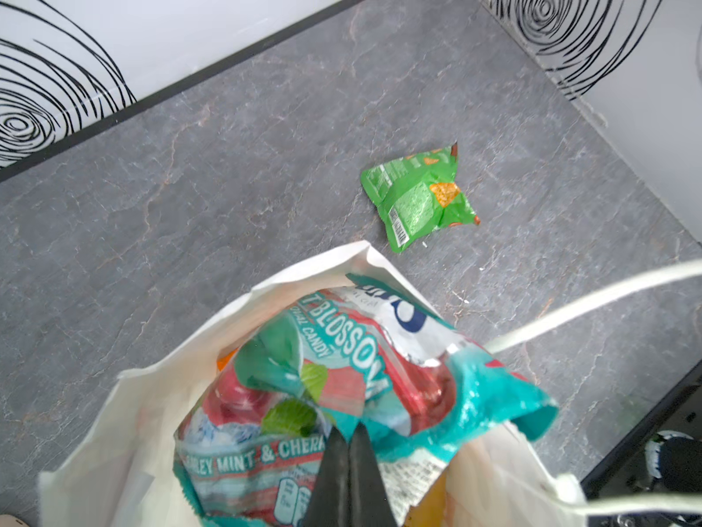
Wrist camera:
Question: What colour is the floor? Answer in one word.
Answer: Grey

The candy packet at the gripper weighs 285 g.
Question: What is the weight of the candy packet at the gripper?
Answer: The candy packet at the gripper weighs 285 g.

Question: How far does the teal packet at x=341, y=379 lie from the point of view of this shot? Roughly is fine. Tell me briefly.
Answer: Somewhere near 9 cm.

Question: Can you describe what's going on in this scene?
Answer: A dark gripper is at a shiny candy packet in the opening of a white bag with a pale handle. Another small, crinkled packet lies on the marble-patterned floor beyond it. White surfaces with black swirling line patterns are visible in the upper corners.

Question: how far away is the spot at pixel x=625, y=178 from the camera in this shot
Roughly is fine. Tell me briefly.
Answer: About 45 cm from the camera.

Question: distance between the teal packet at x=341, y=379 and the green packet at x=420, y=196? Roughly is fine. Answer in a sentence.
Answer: The distance is about 30 cm.

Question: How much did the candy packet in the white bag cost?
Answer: I can't tell its price from the photo.

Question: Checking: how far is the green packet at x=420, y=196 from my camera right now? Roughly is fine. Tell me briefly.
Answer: Estimated at 35 cm.

